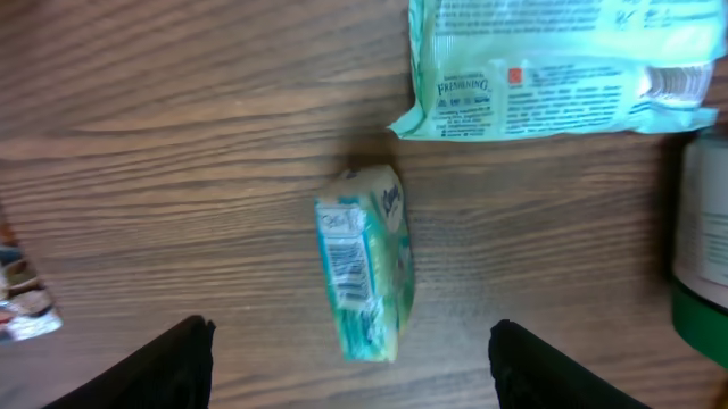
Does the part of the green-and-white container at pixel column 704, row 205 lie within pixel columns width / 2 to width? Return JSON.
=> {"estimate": "yes"}
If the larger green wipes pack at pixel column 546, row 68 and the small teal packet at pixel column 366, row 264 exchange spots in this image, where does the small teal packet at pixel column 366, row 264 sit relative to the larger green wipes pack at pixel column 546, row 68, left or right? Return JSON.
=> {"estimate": "right"}
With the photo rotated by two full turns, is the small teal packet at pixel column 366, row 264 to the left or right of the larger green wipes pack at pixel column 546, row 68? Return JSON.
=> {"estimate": "left"}
